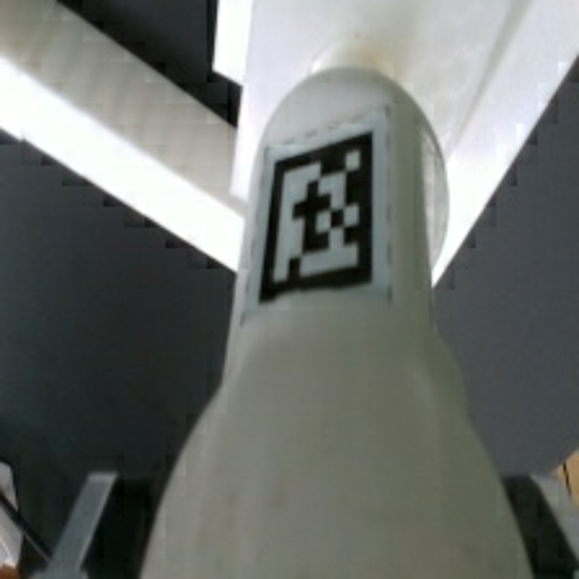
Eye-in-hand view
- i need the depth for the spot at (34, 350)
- It's about 286mm away.
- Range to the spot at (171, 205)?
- It's about 172mm away.
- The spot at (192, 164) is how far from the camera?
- I'd say 170mm.
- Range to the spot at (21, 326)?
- That's 275mm.
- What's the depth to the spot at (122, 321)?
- The depth is 262mm.
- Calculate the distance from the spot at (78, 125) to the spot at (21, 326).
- Close to 162mm.
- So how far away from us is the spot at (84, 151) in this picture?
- That's 163mm.
